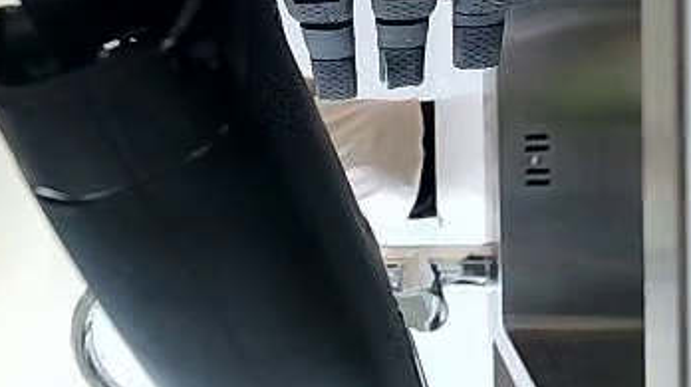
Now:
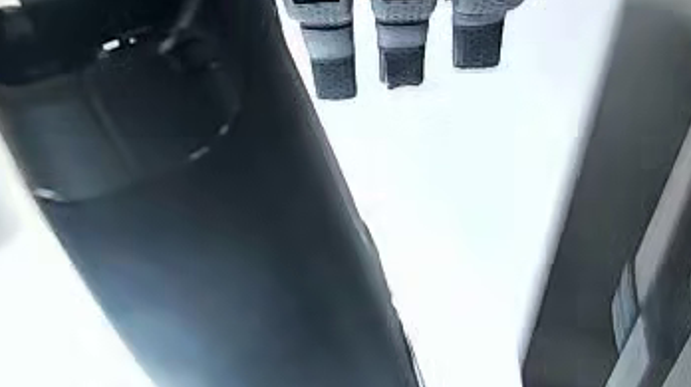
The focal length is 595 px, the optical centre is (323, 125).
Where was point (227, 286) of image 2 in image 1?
moved
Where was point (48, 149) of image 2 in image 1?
on the gripper
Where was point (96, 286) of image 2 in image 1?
on the gripper
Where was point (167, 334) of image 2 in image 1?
moved
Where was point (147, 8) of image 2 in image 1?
on the gripper
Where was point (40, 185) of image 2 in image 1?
on the gripper
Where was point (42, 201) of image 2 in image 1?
on the gripper
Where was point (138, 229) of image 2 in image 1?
on the gripper
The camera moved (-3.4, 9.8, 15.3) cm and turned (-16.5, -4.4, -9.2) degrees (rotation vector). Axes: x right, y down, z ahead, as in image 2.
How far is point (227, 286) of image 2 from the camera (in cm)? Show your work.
In image 1: it moved, so can't triangulate
Depth ~ 7.2 cm
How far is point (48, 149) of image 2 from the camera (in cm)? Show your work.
In image 1: it moves with the camera, so can't triangulate
Depth ~ 6.2 cm
